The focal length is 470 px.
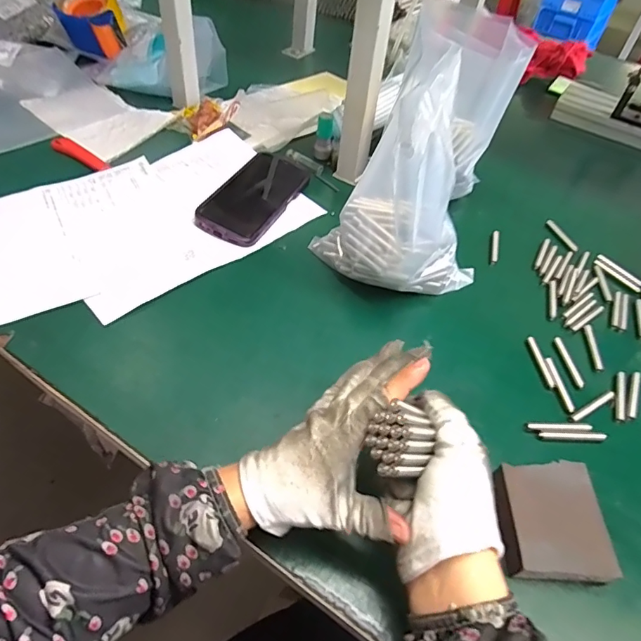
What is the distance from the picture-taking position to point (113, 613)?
0.894 ft

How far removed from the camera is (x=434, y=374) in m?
0.445

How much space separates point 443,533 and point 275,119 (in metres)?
0.665

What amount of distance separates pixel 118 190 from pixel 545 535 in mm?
575

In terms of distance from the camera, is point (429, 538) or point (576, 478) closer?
point (429, 538)

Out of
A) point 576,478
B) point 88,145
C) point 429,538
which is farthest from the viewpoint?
point 88,145

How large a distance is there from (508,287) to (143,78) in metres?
0.606

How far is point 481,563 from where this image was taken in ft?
0.857

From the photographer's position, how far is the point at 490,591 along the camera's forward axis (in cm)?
25.5

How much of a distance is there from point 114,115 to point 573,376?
0.715m

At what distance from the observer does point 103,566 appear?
0.879ft

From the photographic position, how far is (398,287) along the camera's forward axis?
47.9 cm

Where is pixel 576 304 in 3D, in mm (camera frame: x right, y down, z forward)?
(283, -17, 519)

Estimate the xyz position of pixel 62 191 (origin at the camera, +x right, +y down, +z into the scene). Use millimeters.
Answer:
(-314, -157, 570)

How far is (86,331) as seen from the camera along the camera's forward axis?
441mm

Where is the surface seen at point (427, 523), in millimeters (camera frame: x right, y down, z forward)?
(62, 119, 274)

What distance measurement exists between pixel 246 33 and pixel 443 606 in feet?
4.561

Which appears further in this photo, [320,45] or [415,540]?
[320,45]

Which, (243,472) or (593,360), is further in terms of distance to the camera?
(593,360)

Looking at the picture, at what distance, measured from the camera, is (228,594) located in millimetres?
697

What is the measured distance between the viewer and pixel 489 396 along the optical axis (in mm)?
437

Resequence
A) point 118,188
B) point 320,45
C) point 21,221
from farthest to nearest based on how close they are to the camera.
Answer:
point 320,45 → point 118,188 → point 21,221

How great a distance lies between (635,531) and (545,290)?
259 millimetres
